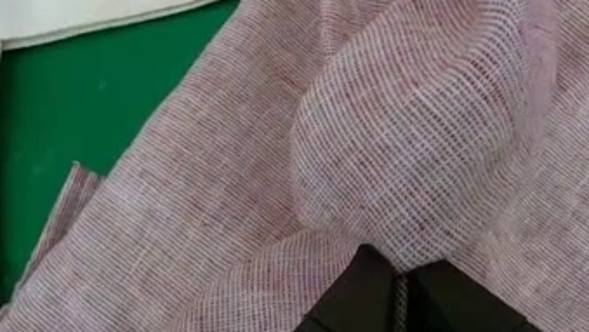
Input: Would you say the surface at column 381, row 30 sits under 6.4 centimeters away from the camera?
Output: No.
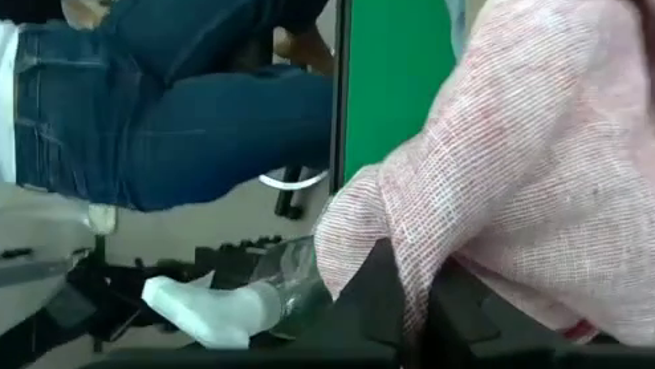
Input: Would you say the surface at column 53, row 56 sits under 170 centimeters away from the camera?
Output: Yes.
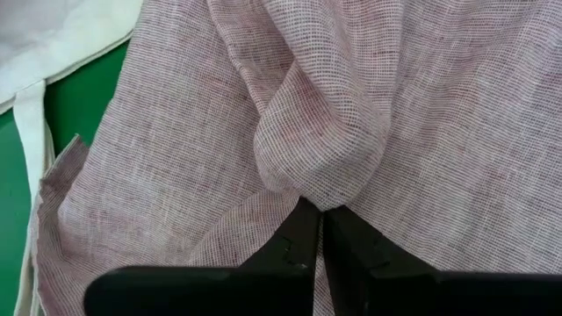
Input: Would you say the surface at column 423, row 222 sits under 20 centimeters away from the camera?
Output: Yes.
